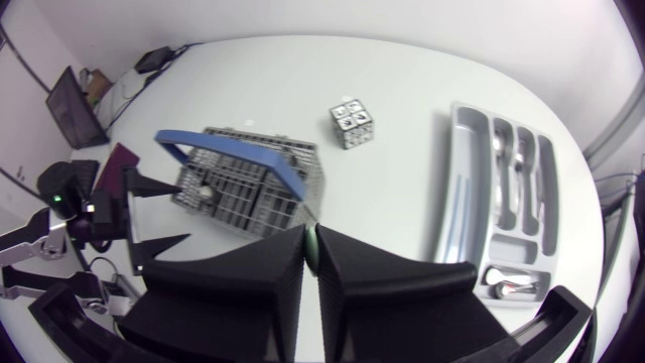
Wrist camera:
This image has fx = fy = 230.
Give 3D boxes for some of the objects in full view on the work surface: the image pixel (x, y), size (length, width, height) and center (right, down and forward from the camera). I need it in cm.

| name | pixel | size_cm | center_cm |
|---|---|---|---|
| black and white cube | [353, 125] | [6.5, 6.3, 6.0] | [5.4, -10.3, 42.3] |

